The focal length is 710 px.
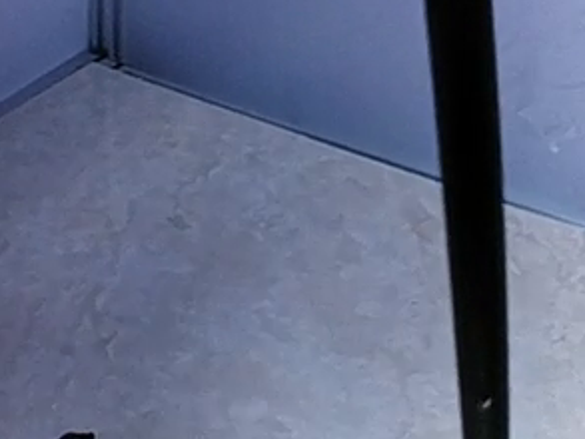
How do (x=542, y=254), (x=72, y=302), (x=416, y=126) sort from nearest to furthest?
(x=72, y=302) < (x=542, y=254) < (x=416, y=126)

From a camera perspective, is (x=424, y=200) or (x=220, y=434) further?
(x=424, y=200)

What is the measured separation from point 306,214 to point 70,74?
330 mm

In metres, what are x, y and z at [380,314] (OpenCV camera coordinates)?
(0.064, 0.070, 0.515)

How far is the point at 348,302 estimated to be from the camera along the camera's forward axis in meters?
0.52

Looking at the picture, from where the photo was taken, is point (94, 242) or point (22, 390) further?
point (94, 242)

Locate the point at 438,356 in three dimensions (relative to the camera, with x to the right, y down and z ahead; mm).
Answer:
(101, 98, 487)

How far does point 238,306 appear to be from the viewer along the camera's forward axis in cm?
50.9

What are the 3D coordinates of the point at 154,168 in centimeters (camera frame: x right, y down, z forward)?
(-12.4, -4.4, 62.9)

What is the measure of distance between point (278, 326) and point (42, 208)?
22.5 cm

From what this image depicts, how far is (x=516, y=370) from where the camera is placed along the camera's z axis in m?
0.48

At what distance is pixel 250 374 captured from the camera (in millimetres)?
462

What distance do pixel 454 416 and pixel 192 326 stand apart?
0.614ft

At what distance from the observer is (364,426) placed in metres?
0.44

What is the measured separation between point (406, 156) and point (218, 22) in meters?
0.25

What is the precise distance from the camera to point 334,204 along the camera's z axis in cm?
61.4

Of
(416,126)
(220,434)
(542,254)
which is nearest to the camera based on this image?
(220,434)

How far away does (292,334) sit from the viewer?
1.614 feet

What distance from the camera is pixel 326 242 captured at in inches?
22.57

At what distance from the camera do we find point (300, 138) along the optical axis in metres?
0.69

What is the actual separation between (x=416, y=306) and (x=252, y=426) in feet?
0.54

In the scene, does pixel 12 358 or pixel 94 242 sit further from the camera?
pixel 94 242

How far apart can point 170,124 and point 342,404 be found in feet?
1.16
